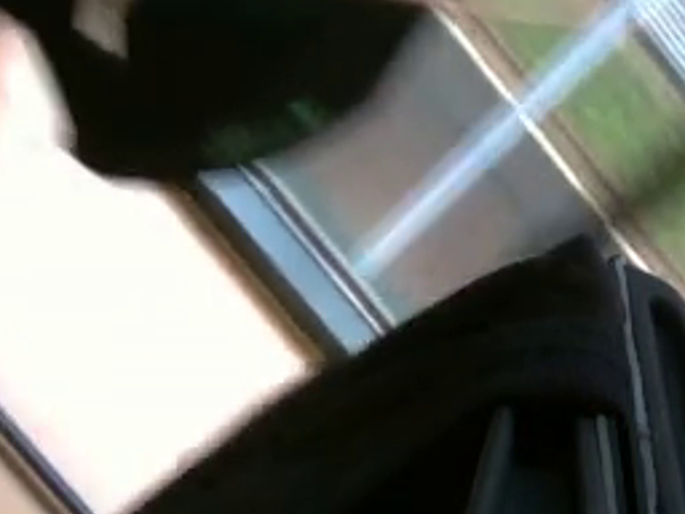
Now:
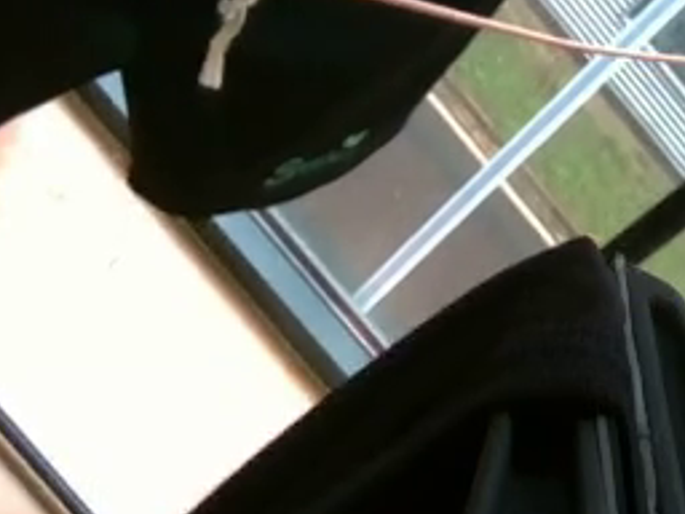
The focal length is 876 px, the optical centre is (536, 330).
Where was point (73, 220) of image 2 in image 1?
[58, 173]
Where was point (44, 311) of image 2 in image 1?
[26, 269]
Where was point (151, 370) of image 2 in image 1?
[138, 331]
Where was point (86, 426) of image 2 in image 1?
[70, 389]
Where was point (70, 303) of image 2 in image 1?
[55, 261]
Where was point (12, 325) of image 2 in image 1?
out of view
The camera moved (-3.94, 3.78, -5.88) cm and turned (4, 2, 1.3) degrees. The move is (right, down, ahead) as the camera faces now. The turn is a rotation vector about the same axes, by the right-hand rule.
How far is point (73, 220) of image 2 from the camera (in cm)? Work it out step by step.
Match in image 1: (58, 173)
Lens distortion: small
With the camera's turn undone = (58, 173) rotated by (-4, -2, -1.3) degrees = (20, 244)
Parallax in x = 20 − 73 = -53 px
Pixels from centre = 20 − 536 = -516 px
Depth = (focal length × move right − pixels from centre × move ahead) ÷ parallax = (876 × (-3.94) − (-516) × (-5.88)) ÷ (-53) = (-3451.44 − 3034.08) ÷ (-53) = -6485.52 ÷ (-53) = 122.4 cm
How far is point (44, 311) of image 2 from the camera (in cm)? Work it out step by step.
Match in image 1: (26, 269)
Lens distortion: small
With the camera's turn undone = (26, 269) rotated by (-4, -2, -1.3) degrees = (-15, 342)
Parallax in x = -15 − 44 = -59 px
Pixels from centre = -15 − 536 = -551 px
Depth = (focal length × move right − pixels from centre × move ahead) ÷ parallax = (876 × (-3.94) − (-551) × (-5.88)) ÷ (-59) = (-3451.44 − 3239.88) ÷ (-59) = -6691.32 ÷ (-59) = 113.4 cm
